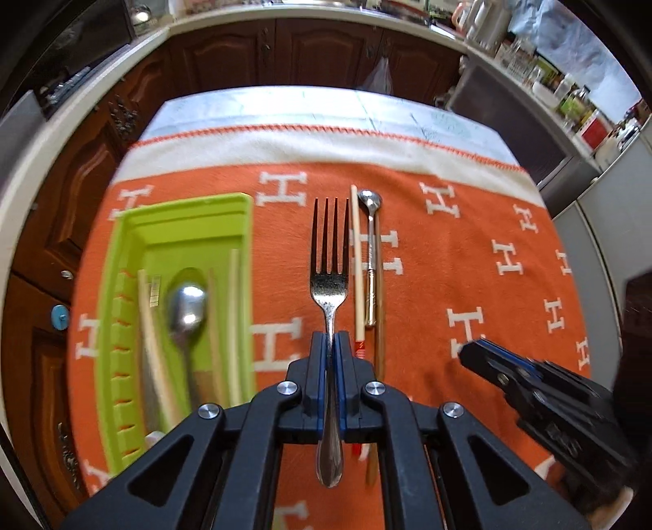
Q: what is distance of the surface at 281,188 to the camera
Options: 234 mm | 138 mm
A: 234 mm
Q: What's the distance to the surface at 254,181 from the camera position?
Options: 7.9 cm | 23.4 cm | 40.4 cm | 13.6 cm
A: 23.4 cm
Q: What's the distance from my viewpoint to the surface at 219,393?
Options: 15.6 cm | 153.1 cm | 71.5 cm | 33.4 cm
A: 15.6 cm
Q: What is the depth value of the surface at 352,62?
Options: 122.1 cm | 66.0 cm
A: 66.0 cm
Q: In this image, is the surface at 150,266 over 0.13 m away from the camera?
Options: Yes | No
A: Yes
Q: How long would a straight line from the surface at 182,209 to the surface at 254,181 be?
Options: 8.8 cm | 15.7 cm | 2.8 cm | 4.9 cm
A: 8.8 cm
